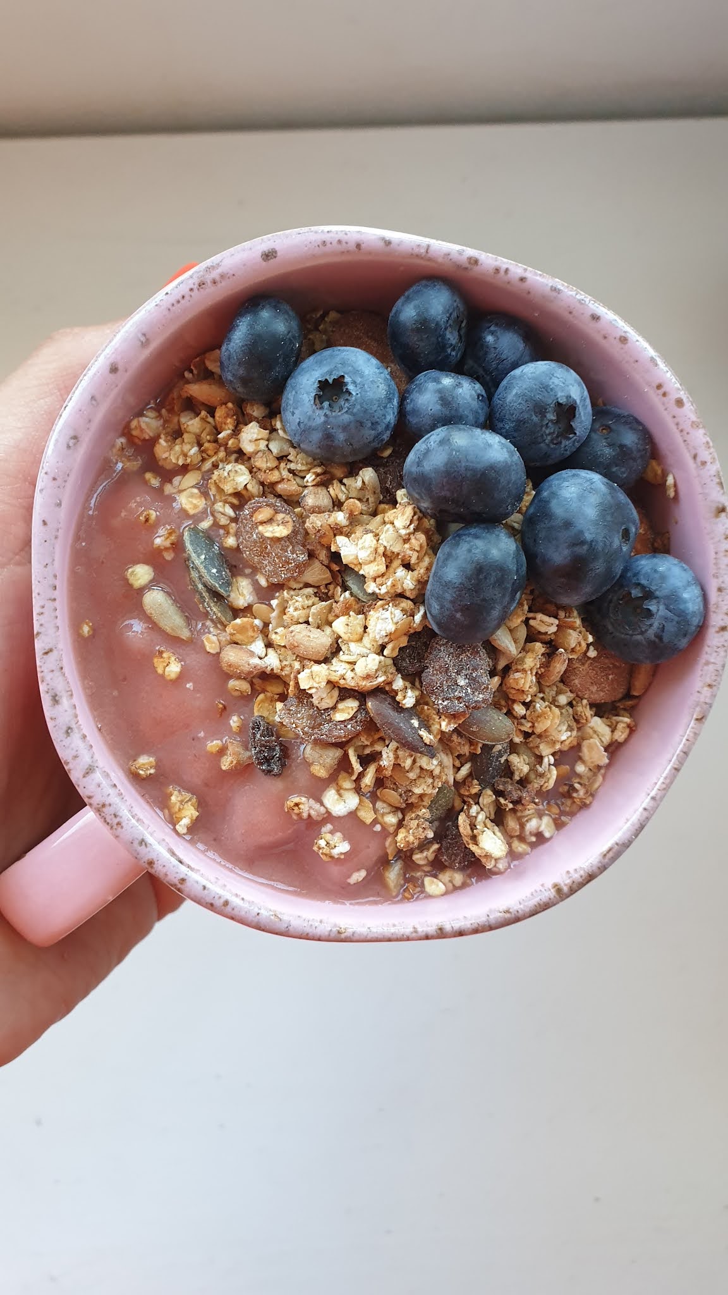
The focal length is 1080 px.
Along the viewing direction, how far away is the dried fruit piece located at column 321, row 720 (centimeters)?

15.2 cm from the camera.

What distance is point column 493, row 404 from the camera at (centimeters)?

It's roughly 14.9 cm from the lens.

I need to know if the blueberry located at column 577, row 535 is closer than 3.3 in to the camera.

No.

